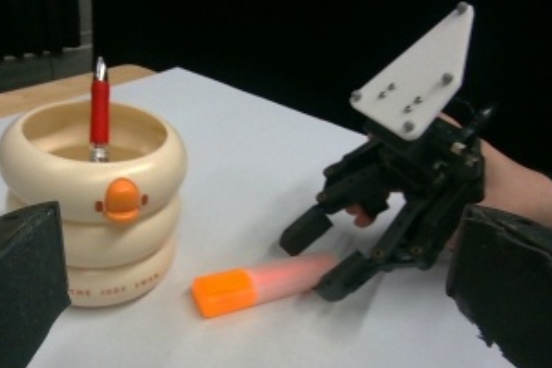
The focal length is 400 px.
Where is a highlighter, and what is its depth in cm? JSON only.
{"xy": [229, 290], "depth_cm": 25.4}
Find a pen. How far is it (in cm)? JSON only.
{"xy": [99, 88], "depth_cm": 24.2}
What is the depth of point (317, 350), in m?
0.246
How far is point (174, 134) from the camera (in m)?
0.234
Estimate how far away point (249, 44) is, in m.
1.228
